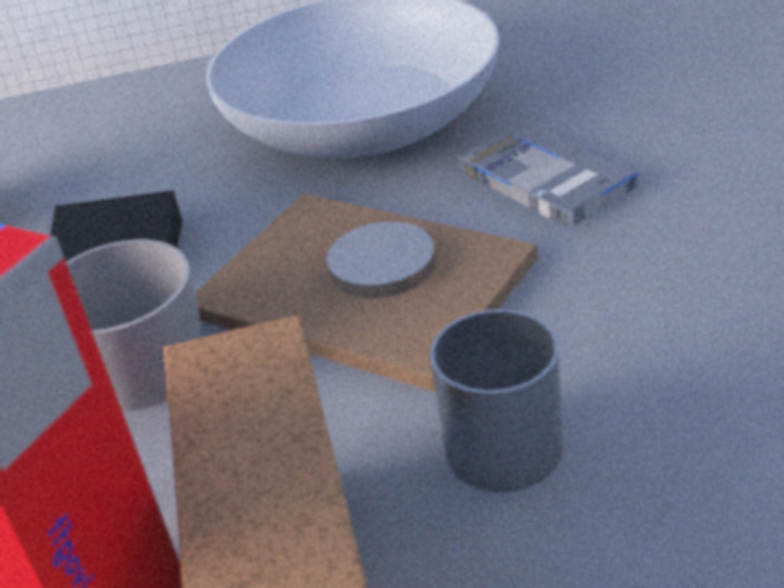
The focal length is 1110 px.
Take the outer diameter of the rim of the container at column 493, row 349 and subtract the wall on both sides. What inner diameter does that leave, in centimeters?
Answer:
4.2 centimetres
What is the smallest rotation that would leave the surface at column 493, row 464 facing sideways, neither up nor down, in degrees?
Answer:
1°
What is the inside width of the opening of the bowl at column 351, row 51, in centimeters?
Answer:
15.9 centimetres
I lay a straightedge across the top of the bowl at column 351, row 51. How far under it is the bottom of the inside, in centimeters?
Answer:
3.5 centimetres
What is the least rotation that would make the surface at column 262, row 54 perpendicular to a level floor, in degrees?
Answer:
32°
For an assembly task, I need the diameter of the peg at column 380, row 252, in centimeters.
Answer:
4.9 centimetres
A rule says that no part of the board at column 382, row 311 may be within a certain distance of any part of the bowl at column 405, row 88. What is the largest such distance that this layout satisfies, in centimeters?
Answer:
2.3 centimetres
